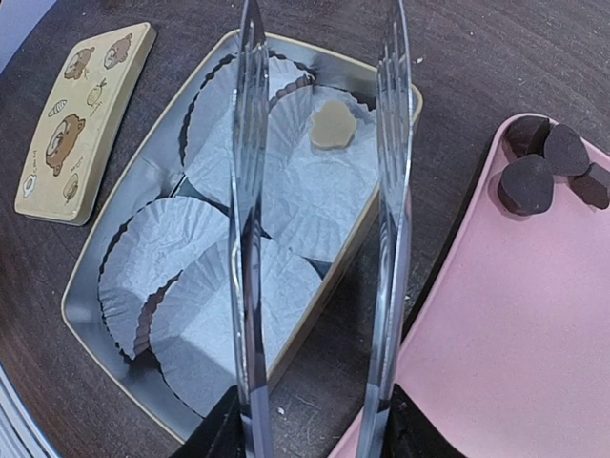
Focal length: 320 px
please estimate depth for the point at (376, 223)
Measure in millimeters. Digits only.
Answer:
168
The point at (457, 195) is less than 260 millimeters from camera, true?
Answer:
yes
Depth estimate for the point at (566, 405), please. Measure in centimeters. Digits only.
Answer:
12.4
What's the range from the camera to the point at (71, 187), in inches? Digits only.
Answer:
7.8
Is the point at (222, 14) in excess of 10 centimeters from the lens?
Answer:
yes
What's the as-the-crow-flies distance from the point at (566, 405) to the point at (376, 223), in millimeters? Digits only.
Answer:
159
